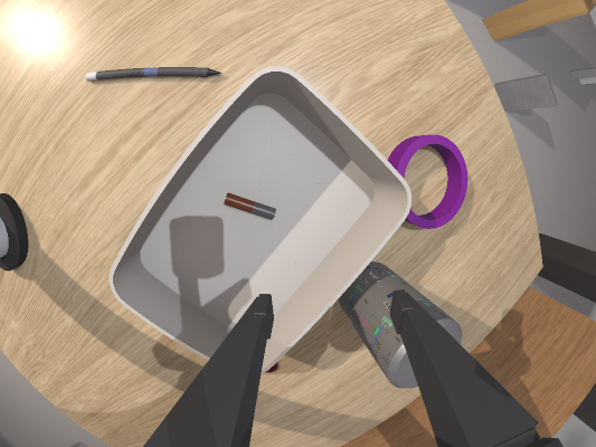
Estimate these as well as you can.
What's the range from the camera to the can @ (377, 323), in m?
0.18m
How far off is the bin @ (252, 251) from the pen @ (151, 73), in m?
0.19m
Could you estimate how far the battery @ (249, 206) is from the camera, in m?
0.22m
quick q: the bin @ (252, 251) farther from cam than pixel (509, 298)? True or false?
False
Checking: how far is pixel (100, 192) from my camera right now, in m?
0.20m
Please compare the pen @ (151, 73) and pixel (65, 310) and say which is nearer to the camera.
The pen @ (151, 73)
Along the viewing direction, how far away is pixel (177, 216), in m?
0.22m
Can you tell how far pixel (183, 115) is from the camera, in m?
0.20m
